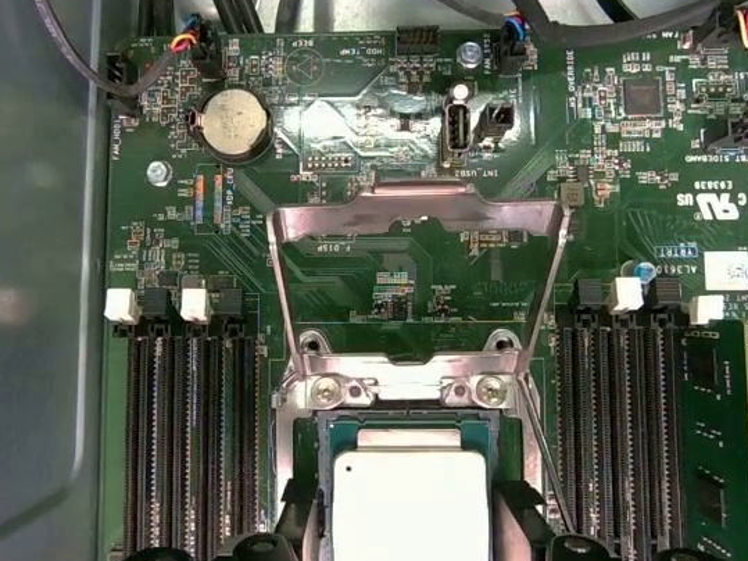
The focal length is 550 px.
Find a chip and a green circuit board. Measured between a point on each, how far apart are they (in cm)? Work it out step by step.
Chip: pixel (641, 92), depth: about 16.5 cm
Green circuit board: pixel (605, 139), depth: about 16.4 cm
Difference across the image: about 1.8 cm
Depth difference = 16.5 - 16.4 = 0.1 cm
Distance = sqrt(difference across the image^2 + depth difference^2) = sqrt(1.8^2 + 0.1^2) = 1.8 cm
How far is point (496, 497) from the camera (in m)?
0.142
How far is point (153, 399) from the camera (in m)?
0.159
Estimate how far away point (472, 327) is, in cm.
16.1
